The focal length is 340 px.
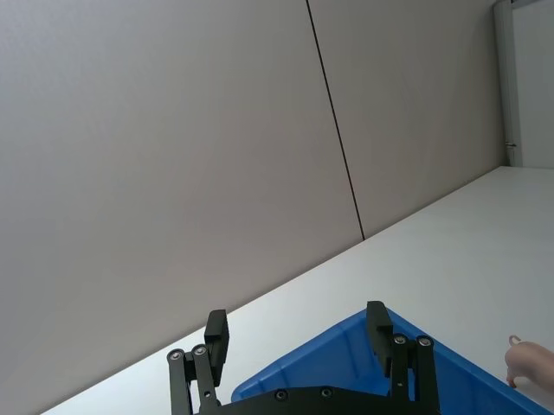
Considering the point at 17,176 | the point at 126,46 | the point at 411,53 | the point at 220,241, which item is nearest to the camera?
the point at 17,176

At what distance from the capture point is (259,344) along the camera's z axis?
0.450 m

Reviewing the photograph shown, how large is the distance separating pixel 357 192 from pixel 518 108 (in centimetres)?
39.6

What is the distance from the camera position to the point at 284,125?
21.48 inches

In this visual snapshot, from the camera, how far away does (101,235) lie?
44.2 cm

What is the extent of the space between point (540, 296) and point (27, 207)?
613 mm

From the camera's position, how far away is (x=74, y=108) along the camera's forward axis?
1.363 feet

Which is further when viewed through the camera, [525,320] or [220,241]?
[220,241]

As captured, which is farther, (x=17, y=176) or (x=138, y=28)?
(x=138, y=28)

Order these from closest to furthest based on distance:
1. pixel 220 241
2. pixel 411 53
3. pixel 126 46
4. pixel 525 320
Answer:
pixel 525 320, pixel 126 46, pixel 220 241, pixel 411 53

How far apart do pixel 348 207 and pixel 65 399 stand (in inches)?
20.14

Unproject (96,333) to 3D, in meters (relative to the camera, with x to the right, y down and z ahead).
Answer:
(-0.244, 0.176, 0.455)

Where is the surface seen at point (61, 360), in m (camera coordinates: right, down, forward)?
(-0.282, 0.207, 0.439)

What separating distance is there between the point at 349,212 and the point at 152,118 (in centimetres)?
36.8

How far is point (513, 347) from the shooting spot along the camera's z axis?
0.296 m

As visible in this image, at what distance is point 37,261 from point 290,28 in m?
0.479

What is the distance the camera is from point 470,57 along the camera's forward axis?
688 millimetres

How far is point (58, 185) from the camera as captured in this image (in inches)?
16.31

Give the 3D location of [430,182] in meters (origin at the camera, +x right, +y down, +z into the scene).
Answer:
(0.316, -0.040, 0.705)

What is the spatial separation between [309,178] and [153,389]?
378mm

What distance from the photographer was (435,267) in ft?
1.655

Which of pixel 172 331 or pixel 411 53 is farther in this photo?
pixel 411 53

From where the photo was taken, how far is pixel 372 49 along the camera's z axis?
1.949ft
